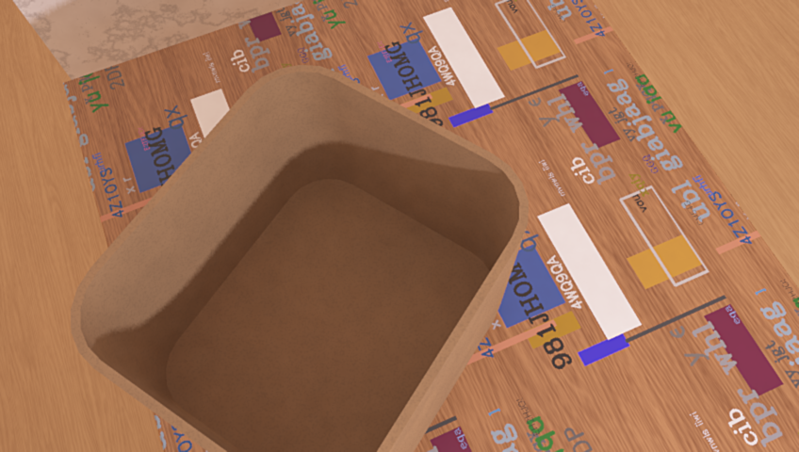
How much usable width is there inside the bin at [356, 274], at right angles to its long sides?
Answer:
26 cm.
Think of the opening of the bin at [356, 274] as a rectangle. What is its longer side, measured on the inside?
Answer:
30 cm.
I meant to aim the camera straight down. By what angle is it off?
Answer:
25°.
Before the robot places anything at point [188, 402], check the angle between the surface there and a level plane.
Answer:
0°.
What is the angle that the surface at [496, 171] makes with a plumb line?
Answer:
1°.
